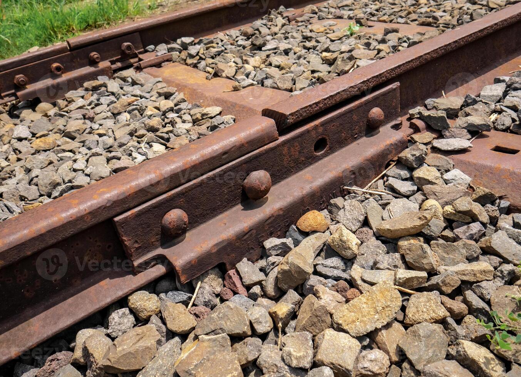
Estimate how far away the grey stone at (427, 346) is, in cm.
45.8
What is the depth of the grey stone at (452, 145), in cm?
72.9
